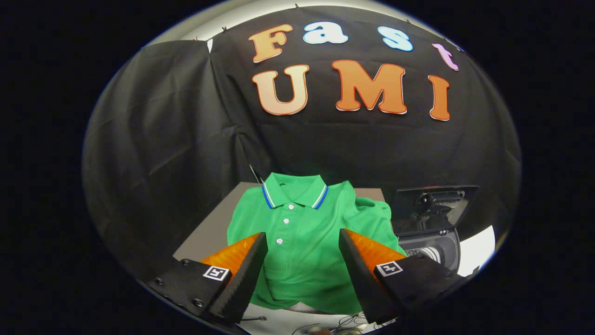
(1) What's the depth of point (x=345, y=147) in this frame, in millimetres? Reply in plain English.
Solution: The estimated depth of point (x=345, y=147) from the camera is 806 mm.
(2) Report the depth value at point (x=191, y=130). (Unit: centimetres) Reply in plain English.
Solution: Point (x=191, y=130) is at a depth of 66.3 cm.
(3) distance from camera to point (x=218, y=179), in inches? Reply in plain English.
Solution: Point (x=218, y=179) appears at a camera distance of 35.4 in.
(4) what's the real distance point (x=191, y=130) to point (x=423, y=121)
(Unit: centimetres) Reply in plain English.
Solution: From point (x=191, y=130) to point (x=423, y=121) it is 128.5 cm.
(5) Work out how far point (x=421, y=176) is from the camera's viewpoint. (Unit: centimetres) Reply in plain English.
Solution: From the lens, point (x=421, y=176) is about 72.8 cm away.
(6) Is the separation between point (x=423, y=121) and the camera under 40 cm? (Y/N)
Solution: N.
